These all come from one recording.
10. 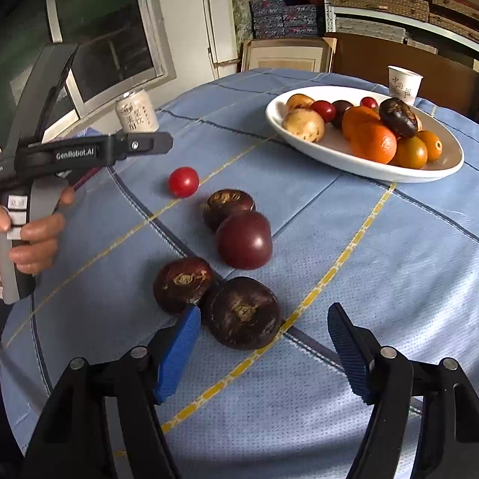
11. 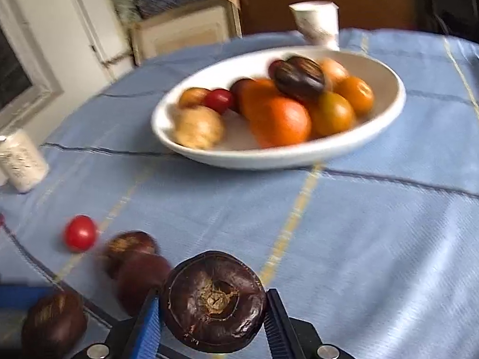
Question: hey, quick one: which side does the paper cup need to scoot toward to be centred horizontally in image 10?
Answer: left

